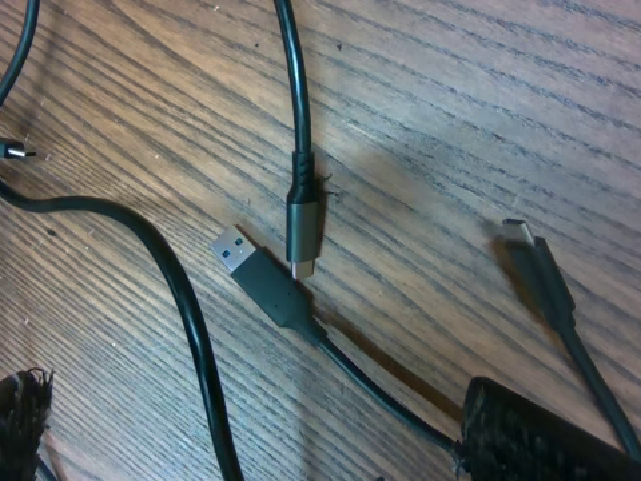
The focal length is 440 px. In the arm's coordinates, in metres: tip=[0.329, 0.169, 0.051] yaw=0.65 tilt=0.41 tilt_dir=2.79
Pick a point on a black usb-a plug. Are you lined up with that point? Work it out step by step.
Black usb-a plug: at (266, 281)
Going straight down, the gripper lands at: (296, 330)
Offset right in the image ≈ -0.010 m
Offset up in the image ≈ 0.016 m
Image right, in the arm's axes = (cos(yaw), sin(yaw)) = (cos(0.65), sin(0.65)) = (0.796, 0.605)
Image up, in the arm's axes = (-sin(yaw), cos(yaw)) = (-0.605, 0.796)
Move = offset right × image right + offset up × image up = -0.010 × (0.796, 0.605) + 0.016 × (-0.605, 0.796) = (-0.018, 0.007) m
Goal = tip + move = (0.329, 0.169) + (-0.018, 0.007) = (0.311, 0.176) m
Distance to move = √((-0.018)² + 0.007²) = 0.019 m
Lined up (within 0.02 m)? 0.019 < 0.02, so yes
